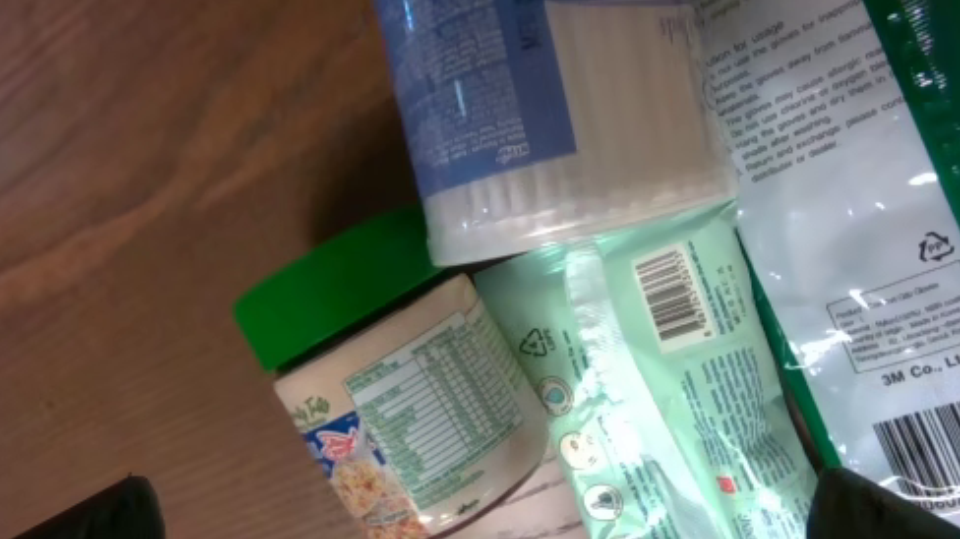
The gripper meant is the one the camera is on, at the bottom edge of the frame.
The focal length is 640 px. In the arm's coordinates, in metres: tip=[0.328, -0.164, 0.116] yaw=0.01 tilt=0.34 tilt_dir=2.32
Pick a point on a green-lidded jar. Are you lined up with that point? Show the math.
Green-lidded jar: pixel (404, 388)
Going straight down, the gripper lands at: (557, 349)
Gap right in the image ≈ -0.034 m
Gap up in the image ≈ -0.002 m
Image right, in the arm's axes = (cos(yaw), sin(yaw)) = (cos(0.01), sin(0.01)) = (1.000, 0.010)
Image up, in the arm's axes = (-sin(yaw), cos(yaw)) = (-0.010, 1.000)
Move = gap right × image right + gap up × image up = -0.034 × (1.000, 0.010) + (-0.002) × (-0.010, 1.000) = (-0.034, -0.002) m
Target = tip + move = (0.328, -0.164) + (-0.034, -0.002) = (0.294, -0.166) m
Length of the move = √((-0.034)² + (-0.002)²) = 0.034 m
Lined up (within 0.02 m)? 0.034 ≥ 0.02, so no
